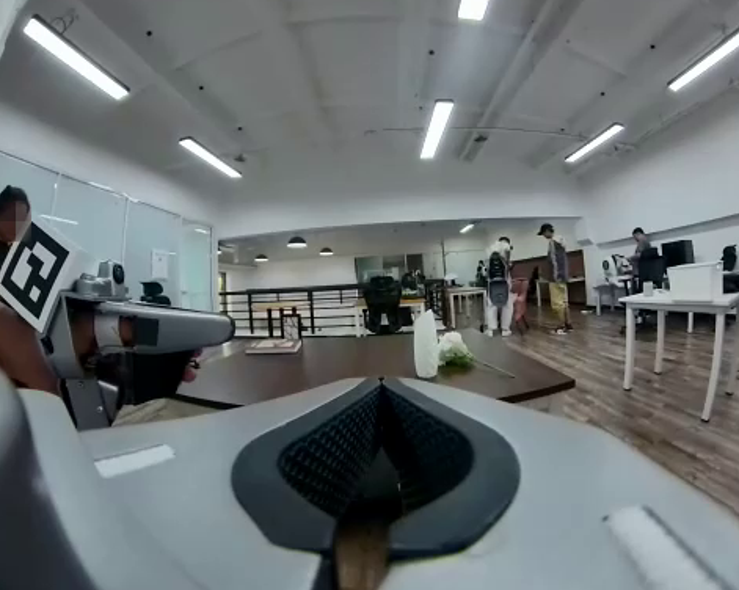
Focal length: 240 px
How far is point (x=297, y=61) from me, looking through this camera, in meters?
About 1.97 m from the camera.

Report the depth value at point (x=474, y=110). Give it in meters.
Close to 2.73 m.

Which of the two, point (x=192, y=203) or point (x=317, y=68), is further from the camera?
The more distant is point (x=192, y=203).

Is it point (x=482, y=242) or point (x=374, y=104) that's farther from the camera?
Point (x=482, y=242) is further.

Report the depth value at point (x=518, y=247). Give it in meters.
5.53 m or so.

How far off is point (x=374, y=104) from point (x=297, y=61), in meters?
Roughly 1.26 m.

